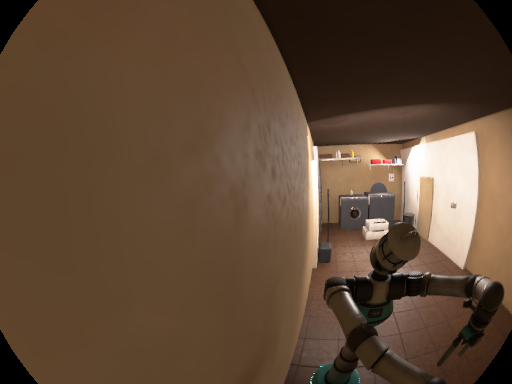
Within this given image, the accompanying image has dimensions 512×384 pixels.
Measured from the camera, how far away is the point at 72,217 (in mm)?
72

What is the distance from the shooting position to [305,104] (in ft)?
6.057

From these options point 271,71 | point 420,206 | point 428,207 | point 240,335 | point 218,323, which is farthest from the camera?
point 420,206

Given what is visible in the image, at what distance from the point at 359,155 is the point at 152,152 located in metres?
6.030

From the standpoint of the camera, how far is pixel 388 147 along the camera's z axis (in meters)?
4.510

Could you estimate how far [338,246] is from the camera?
368.4cm

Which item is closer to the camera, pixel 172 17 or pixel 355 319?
pixel 172 17

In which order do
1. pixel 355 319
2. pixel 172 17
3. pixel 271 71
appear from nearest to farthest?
pixel 172 17 → pixel 355 319 → pixel 271 71

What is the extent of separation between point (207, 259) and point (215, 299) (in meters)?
0.071

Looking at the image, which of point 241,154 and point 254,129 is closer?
point 241,154

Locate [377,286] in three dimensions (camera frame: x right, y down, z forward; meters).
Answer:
(0.456, 0.355, 0.479)

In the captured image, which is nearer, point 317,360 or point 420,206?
point 317,360

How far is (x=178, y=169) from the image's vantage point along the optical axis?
0.589 ft

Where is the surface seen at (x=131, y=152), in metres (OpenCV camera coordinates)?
(-0.108, -0.034, 0.123)

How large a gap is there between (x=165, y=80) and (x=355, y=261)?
3722 millimetres

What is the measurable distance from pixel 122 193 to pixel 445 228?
14.995ft

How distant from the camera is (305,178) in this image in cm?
158.5

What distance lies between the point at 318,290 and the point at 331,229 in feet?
9.796

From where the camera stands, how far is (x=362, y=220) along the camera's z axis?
4457 mm

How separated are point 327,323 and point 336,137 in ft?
12.756

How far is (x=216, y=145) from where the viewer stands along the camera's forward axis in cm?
25.1

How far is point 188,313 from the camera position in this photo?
16.9 centimetres

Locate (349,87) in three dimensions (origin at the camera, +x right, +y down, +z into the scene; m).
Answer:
(0.905, -1.012, 1.316)
